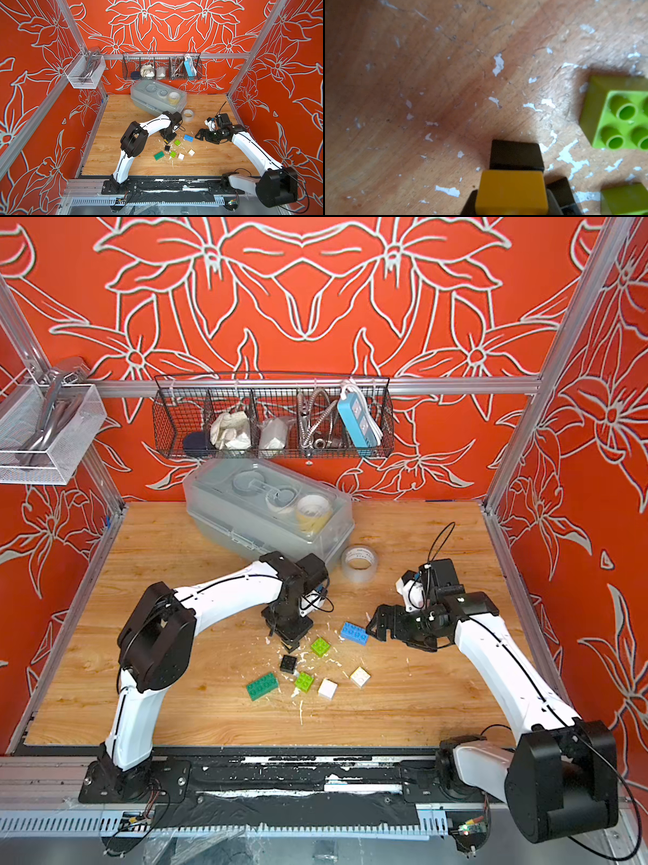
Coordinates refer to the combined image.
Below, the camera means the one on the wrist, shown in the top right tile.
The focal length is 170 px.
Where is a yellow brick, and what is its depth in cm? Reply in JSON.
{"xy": [512, 192], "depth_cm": 7.7}
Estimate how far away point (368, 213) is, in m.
0.142
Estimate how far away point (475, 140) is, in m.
0.111
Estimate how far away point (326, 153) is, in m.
0.113
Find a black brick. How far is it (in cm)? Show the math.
Position in the image: (515, 155)
Opposite edges: (490, 154), (542, 156)
Apparent span = sqrt((542 - 490)^2 + (156 - 154)^2) = 52 px
Physical span ≈ 3.1 cm
Distance = focal length * physical span / apparent span = 170 * 3.1 / 52 = 10.1 cm
